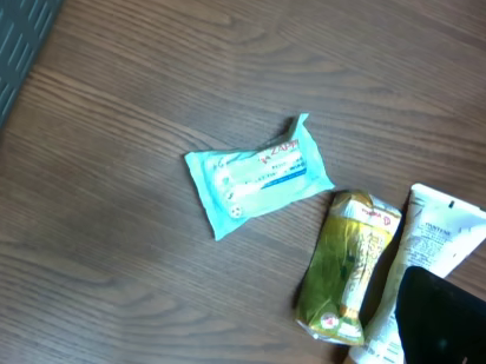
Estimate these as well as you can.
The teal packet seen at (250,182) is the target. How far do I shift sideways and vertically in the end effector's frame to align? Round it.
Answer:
To line the gripper up with the teal packet seen at (250,182) in its own frame, it should move 5 cm to the right and 11 cm down.
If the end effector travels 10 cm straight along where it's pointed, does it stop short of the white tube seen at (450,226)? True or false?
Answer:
true
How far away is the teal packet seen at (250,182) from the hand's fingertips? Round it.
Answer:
The teal packet seen at (250,182) sits 26 cm from the gripper's fingertips.
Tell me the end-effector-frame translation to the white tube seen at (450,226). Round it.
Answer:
Using the gripper's own axes, the move from the fingertips to the white tube seen at (450,226) is 24 cm to the right, 15 cm down and 22 cm forward.
